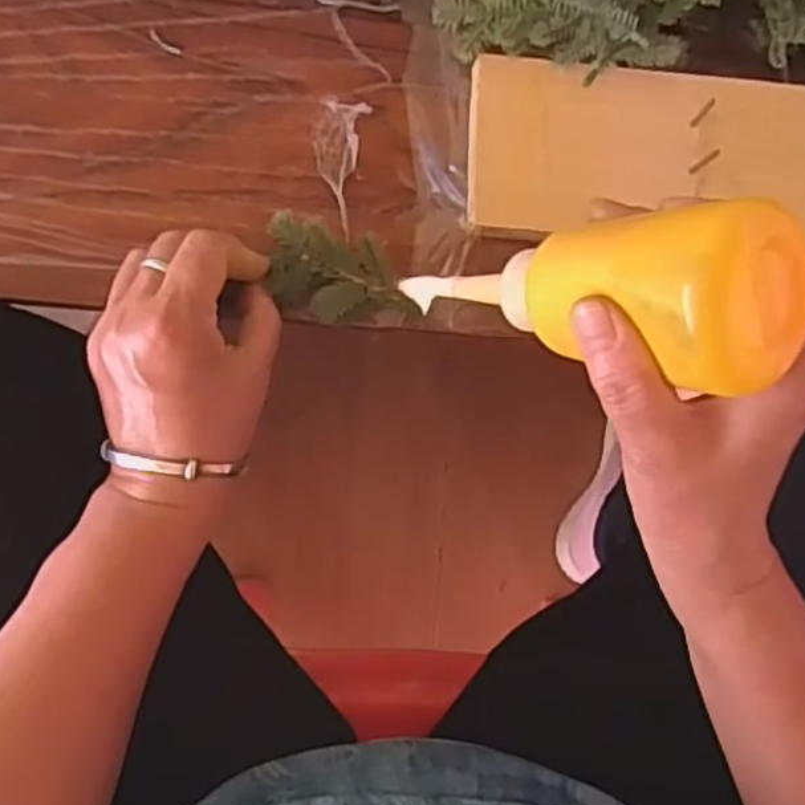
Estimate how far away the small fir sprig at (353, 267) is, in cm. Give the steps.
Edges: (266, 276), (420, 315)
True size ≈ 7.4 cm
Size in the image = √((420 − 266)² + (315 − 276)²) = 159 px
Focal length ≈ 890 px
Distance = focal length × true size ÷ size in the image = 890 × 7.4 ÷ 159 = 41.4 cm
